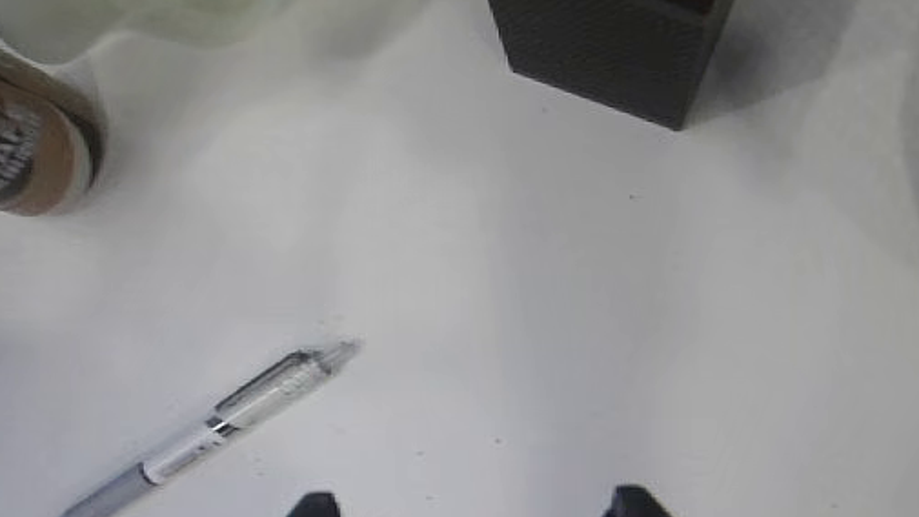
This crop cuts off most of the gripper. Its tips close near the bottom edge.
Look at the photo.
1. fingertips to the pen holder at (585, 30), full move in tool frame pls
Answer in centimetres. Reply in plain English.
You'd move 4.1 cm right, 4.2 cm up and 18.8 cm forward.
